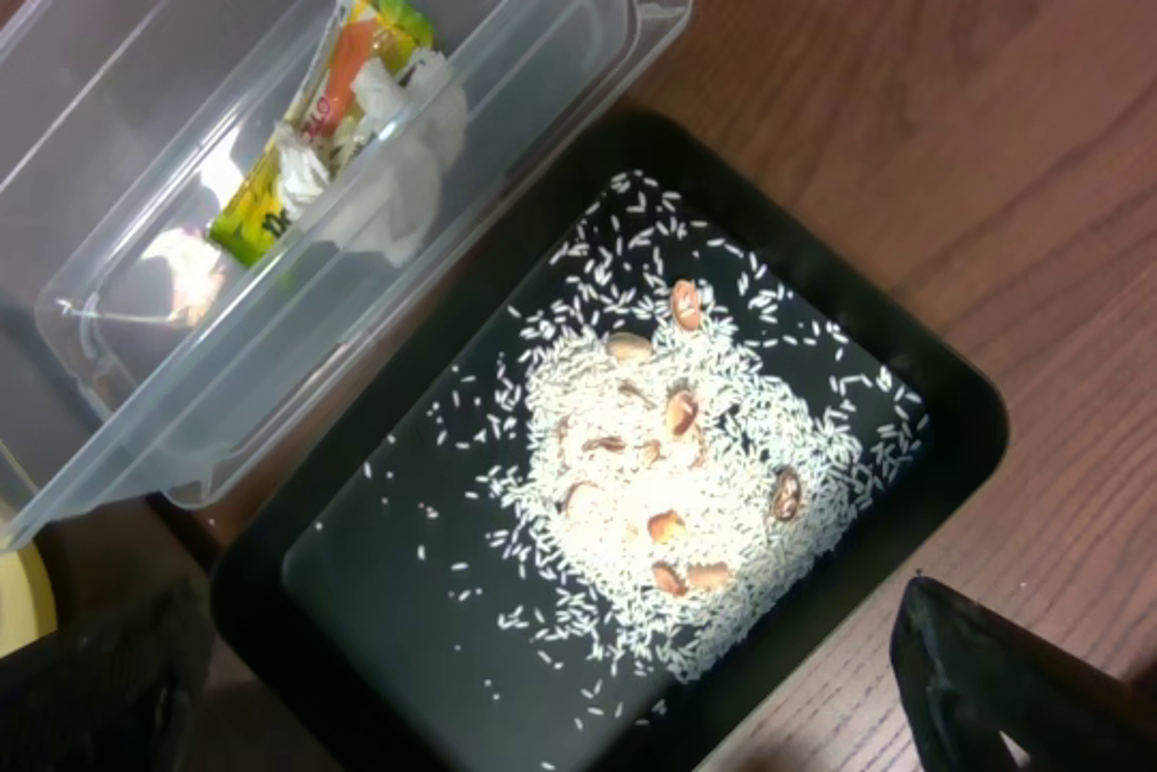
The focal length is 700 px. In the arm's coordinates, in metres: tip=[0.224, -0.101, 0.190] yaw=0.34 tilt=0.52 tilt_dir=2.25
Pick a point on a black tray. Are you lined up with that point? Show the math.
Black tray: at (356, 612)
Spot straight below the gripper: (632, 494)
Offset right in the picture ≈ -0.123 m
Offset up in the picture ≈ -0.056 m
Picture right, in the arm's axes = (cos(yaw), sin(yaw)) = (cos(0.34), sin(0.34)) = (0.943, 0.333)
Picture up, in the arm's axes = (-sin(yaw), cos(yaw)) = (-0.333, 0.943)
Move = offset right * picture right + offset up * picture up = -0.123 * (0.943, 0.333) + (-0.056) * (-0.333, 0.943) = (-0.097, -0.094) m
New position = tip + move = (0.224, -0.101) + (-0.097, -0.094) = (0.127, -0.195) m
Length of the move = sqrt((-0.097)^2 + (-0.094)^2) = 0.135 m
Lined up (within 0.02 m)? 0.135 >= 0.02, so no
